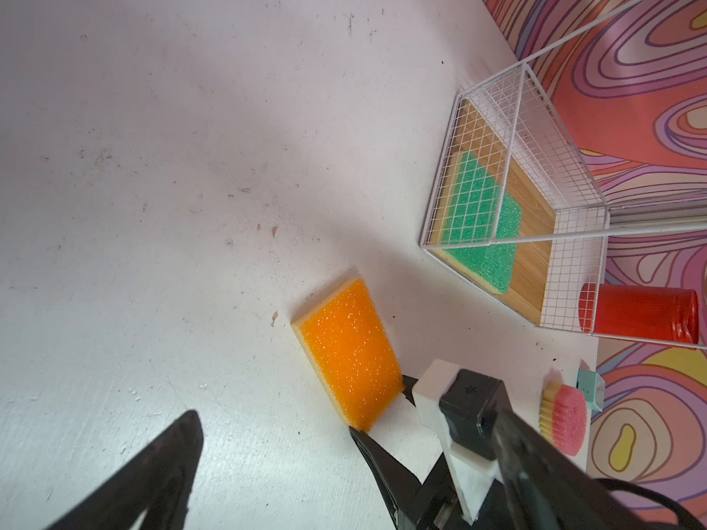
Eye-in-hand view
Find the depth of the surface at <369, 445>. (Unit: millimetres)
Somewhere near 248 mm.

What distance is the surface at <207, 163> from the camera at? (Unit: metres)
It's 0.201 m away.

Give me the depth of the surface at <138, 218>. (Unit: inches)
7.0 in from the camera.

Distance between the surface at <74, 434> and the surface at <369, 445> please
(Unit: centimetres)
approx 19.5 cm

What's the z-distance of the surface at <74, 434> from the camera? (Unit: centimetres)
The surface at <74, 434> sits about 16.1 cm away.

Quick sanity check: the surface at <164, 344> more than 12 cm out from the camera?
Yes.

